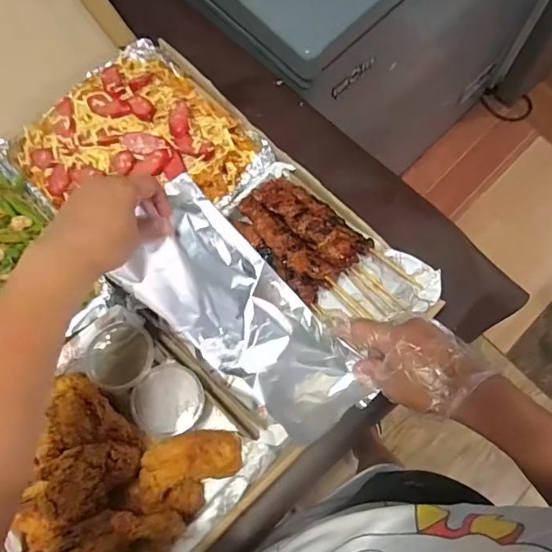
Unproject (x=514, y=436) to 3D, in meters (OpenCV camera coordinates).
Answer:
(0.176, 0.119, 0.326)

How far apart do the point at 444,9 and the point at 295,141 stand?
93.4cm

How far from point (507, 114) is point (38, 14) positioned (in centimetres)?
134.0

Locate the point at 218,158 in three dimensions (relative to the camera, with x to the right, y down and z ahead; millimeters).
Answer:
(-57, -121, 526)

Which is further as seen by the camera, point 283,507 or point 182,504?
point 283,507

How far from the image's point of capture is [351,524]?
321mm

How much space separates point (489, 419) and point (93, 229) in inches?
12.79

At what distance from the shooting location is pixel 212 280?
1.582 feet

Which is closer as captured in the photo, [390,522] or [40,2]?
[390,522]

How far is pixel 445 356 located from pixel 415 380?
30mm

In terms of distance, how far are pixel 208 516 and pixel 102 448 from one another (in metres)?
0.115

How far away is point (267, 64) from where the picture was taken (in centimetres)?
64.5

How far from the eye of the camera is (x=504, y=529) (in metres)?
0.254

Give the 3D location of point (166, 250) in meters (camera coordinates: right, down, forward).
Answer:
(-0.101, -0.021, 0.463)

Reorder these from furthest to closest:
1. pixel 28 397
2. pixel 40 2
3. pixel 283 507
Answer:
pixel 40 2 > pixel 283 507 > pixel 28 397

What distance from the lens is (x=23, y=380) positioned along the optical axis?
0.928 ft

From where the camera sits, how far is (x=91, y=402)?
43.7 centimetres

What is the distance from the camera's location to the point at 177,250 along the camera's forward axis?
0.468 metres

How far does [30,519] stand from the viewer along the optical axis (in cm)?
43.0

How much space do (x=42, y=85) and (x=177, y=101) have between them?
0.711ft

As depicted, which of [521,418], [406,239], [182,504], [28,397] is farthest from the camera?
[406,239]

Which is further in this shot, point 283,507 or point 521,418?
point 283,507

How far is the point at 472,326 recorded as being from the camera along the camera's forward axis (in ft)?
1.754
